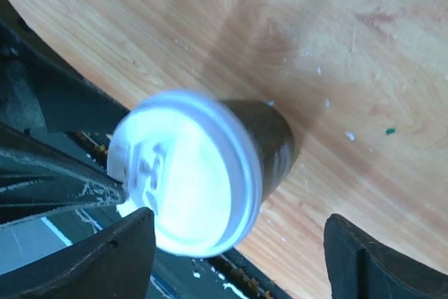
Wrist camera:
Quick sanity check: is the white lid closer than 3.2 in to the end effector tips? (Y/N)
Y
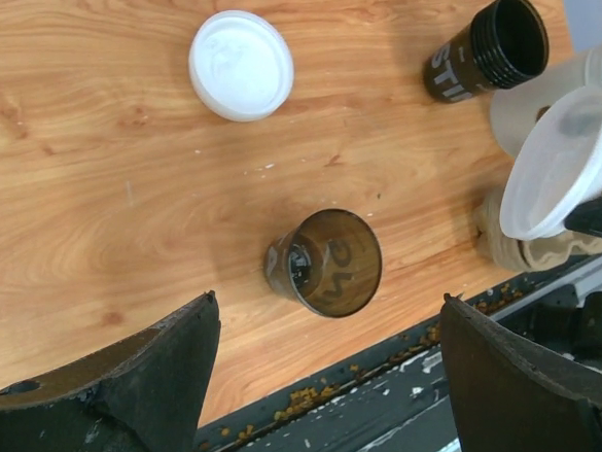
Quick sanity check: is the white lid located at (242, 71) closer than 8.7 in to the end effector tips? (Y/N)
N
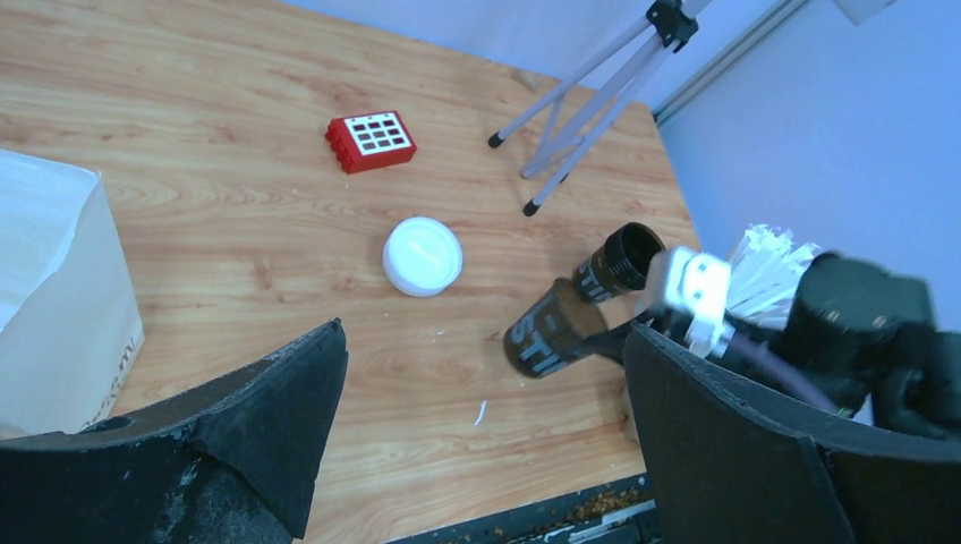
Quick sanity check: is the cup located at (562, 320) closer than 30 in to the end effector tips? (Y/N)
Y
